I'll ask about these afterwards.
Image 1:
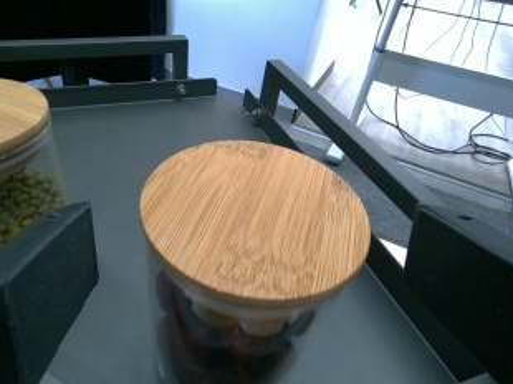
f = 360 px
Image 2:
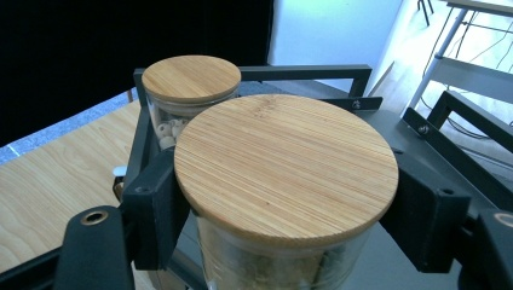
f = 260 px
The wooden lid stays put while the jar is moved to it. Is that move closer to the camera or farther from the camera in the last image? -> Closer.
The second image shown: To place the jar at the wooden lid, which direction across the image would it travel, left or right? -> Right.
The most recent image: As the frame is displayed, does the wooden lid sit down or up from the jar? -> Down.
